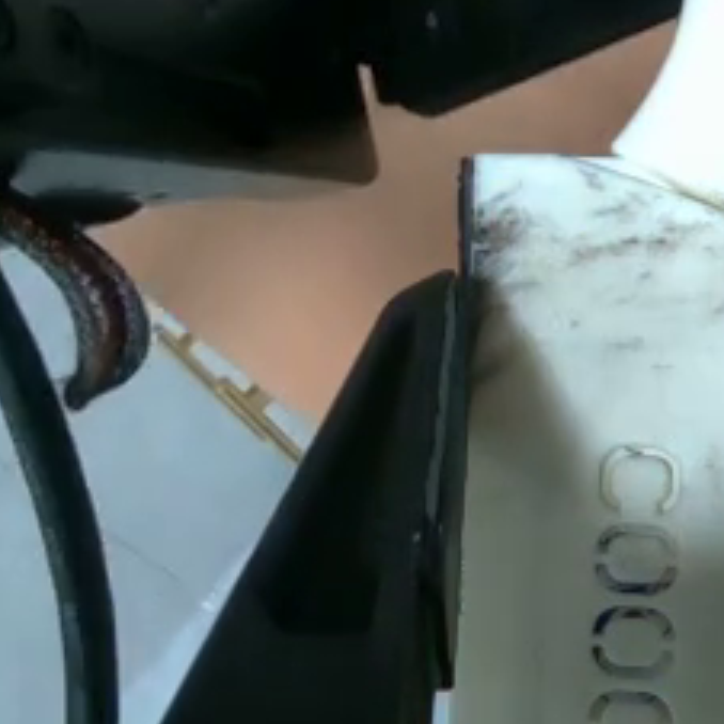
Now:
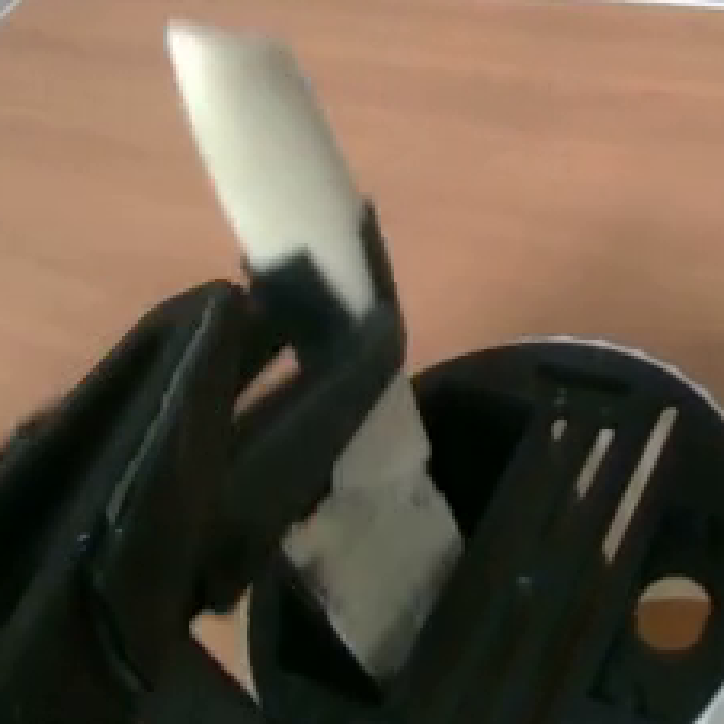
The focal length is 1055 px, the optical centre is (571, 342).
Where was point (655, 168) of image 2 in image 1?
out of view
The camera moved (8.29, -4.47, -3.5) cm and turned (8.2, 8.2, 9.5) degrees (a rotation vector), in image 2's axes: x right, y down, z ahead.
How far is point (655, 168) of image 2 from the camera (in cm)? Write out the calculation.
Match in image 1: out of view, so can't triangulate
Depth ≈ 66.4 cm
